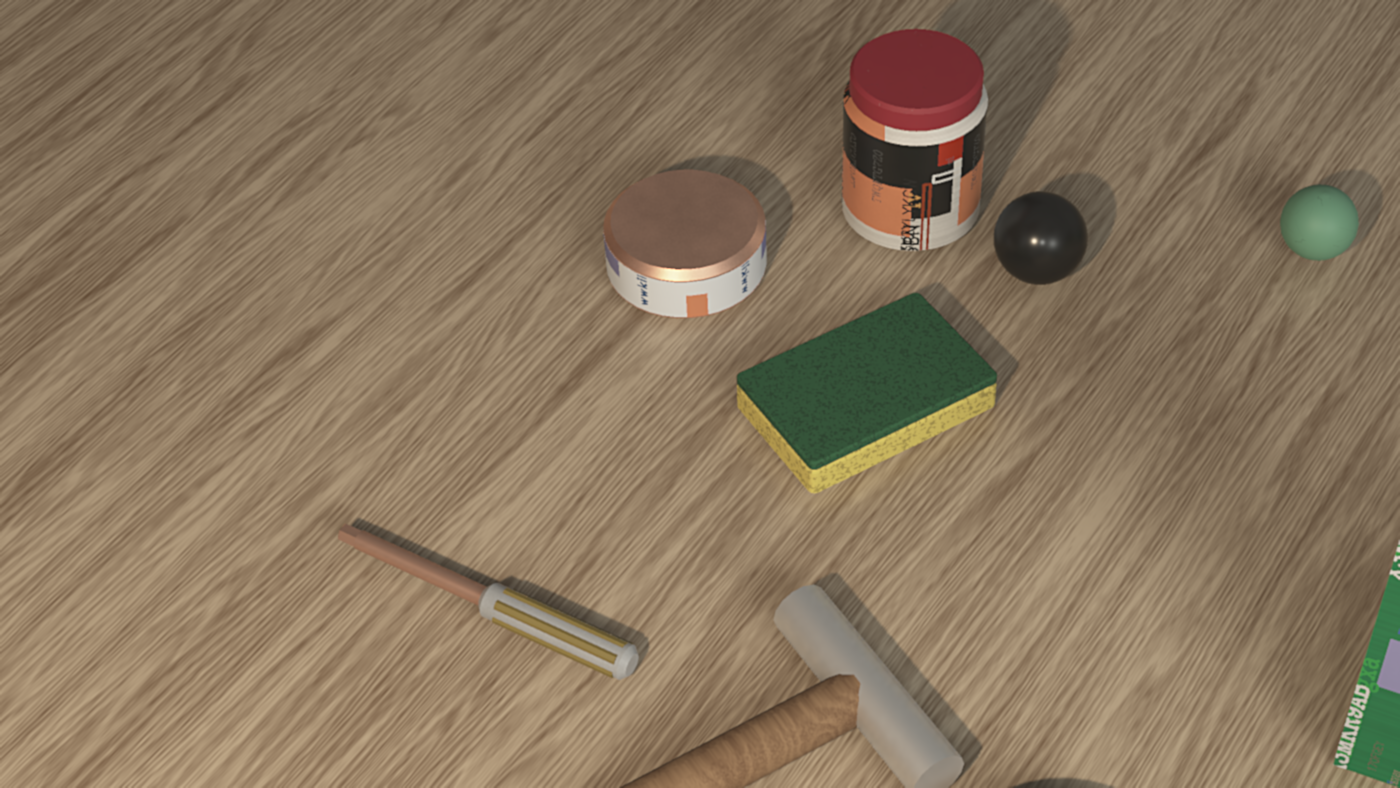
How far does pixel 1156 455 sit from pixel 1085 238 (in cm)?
12.8

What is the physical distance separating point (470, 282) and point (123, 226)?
201mm

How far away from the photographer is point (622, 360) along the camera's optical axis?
1.182 m

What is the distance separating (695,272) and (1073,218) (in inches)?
7.70

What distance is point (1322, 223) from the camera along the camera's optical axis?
1.187m

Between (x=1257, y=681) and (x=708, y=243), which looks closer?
(x=1257, y=681)

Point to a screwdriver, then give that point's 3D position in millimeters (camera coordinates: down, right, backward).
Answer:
(511, 609), at (98, -86, -1053)

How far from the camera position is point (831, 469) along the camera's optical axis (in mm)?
1108

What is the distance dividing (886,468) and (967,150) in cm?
17.8

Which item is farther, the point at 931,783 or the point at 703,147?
the point at 703,147

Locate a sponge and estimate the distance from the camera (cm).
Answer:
[865,391], 112.9 cm

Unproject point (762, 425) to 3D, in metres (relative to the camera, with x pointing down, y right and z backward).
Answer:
(0.015, 0.031, -1.134)

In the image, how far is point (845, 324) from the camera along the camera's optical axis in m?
1.161

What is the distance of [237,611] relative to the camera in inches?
42.48

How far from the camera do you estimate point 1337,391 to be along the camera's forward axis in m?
1.151

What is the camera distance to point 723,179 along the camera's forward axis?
122.2cm

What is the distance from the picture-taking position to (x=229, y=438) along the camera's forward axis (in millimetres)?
1154

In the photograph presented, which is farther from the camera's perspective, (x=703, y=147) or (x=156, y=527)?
(x=703, y=147)

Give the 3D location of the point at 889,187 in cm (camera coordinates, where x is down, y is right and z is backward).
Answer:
(-10.7, 9.8, -119.3)
